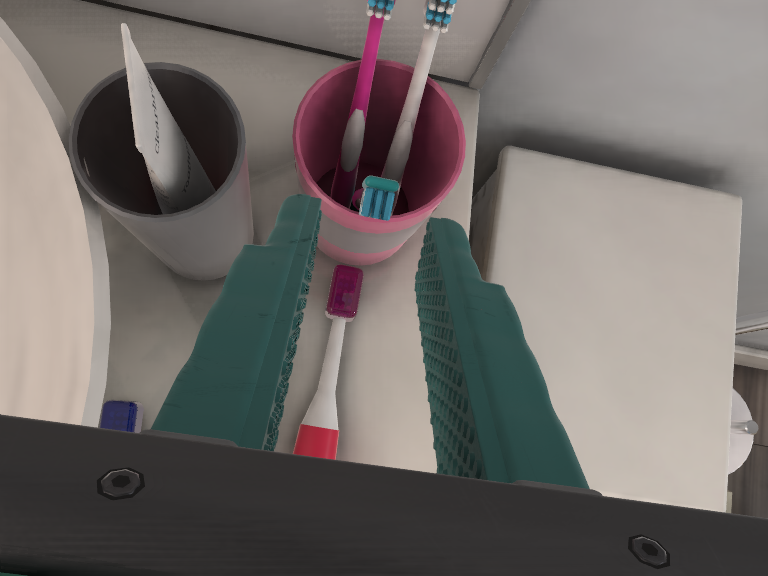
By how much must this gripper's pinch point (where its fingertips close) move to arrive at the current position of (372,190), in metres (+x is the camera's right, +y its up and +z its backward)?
(0.001, 0.019, -0.020)

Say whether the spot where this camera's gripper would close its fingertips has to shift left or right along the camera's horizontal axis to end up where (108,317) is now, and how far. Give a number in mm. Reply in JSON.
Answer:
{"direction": "left", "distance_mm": 101}

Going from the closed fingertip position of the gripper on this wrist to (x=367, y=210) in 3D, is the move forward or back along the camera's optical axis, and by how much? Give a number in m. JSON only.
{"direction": "forward", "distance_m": 0.021}

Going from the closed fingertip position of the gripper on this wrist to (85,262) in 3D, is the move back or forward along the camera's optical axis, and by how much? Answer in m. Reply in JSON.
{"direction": "forward", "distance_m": 0.048}

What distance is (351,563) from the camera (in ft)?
0.215

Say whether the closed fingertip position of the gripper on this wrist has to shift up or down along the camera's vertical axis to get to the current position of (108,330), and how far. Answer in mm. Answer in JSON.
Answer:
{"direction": "down", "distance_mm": 31}

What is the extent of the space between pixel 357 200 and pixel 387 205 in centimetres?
9.4

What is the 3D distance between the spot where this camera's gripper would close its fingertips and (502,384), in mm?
96

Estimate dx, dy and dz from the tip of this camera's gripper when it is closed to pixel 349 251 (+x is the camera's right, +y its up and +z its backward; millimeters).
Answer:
(-15, 6, -157)

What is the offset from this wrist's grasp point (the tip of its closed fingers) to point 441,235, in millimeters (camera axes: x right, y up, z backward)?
(21, 1, 18)

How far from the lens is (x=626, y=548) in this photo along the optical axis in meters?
0.074

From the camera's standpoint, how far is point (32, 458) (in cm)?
7.1

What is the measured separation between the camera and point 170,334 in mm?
380

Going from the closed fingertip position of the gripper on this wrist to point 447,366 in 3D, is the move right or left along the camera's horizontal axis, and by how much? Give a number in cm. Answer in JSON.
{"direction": "right", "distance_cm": 1.8}

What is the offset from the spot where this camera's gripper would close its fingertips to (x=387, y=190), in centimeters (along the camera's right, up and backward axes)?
(0.6, 1.9, -2.0)

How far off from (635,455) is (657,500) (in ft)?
0.108

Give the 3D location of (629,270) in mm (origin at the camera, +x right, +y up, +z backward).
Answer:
(179, 13, -482)

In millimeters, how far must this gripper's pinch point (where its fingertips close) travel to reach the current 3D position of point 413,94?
124

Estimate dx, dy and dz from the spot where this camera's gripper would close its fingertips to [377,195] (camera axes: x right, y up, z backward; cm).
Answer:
(0.2, 1.8, -2.0)
